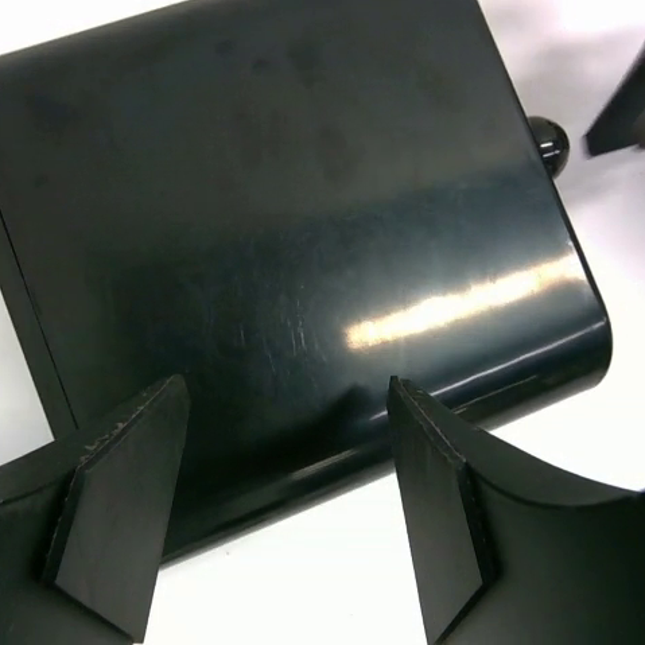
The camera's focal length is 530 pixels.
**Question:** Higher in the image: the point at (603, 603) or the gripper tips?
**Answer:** the gripper tips

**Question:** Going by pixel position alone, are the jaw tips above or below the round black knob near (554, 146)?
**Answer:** below

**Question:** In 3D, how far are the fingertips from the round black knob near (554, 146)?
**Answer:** 0.151 m

